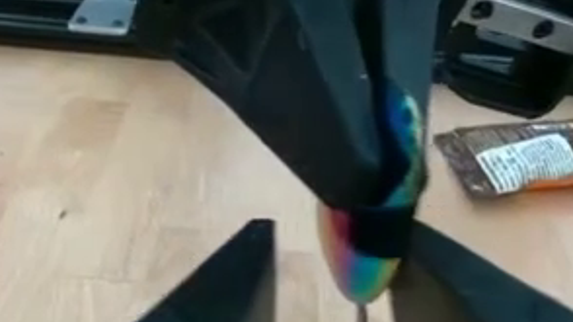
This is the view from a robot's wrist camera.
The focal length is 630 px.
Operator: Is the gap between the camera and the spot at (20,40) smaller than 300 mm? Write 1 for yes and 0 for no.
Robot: 0
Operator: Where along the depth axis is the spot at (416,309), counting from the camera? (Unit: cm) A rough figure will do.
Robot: 10 cm or so.
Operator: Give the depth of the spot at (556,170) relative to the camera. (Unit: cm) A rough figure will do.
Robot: Looks like 42 cm.
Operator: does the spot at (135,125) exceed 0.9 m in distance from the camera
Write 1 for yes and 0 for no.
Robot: 0
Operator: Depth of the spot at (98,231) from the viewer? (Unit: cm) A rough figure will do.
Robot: That's 37 cm.
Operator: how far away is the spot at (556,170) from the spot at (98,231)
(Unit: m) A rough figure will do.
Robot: Looks like 0.30 m.
